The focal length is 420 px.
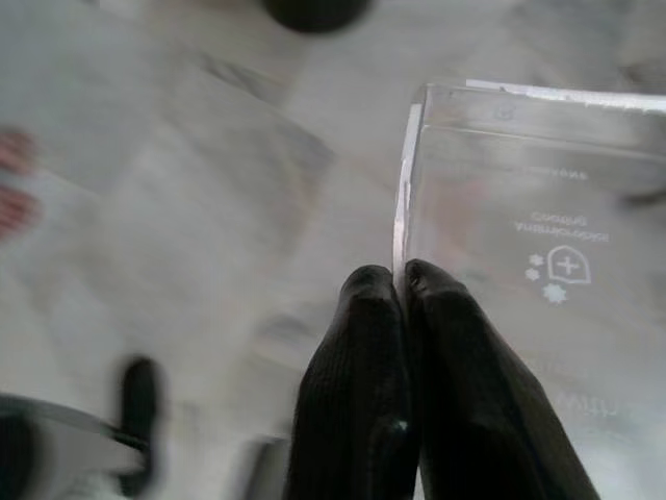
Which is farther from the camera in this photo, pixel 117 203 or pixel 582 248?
pixel 117 203

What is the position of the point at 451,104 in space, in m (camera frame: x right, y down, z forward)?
(0.038, -0.044, 0.132)

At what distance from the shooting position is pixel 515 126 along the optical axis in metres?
0.131

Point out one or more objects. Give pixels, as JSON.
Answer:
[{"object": "clear plastic box", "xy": [519, 241]}]

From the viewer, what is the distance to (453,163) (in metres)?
0.131

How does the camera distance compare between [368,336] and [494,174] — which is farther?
[494,174]

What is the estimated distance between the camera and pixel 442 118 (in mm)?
133

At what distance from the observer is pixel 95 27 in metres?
0.852

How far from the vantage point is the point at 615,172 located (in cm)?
12.8

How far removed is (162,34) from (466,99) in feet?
2.917

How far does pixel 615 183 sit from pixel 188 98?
0.824m

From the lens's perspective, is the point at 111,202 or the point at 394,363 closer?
the point at 394,363

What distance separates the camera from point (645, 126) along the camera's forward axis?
124 mm

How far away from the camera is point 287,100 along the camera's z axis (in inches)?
31.97

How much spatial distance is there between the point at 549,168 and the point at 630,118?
26 millimetres

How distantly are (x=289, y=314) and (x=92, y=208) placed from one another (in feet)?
1.394

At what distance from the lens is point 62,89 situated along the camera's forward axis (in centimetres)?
83.2

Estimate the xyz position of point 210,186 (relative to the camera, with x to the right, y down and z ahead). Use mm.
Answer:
(-222, -109, 784)
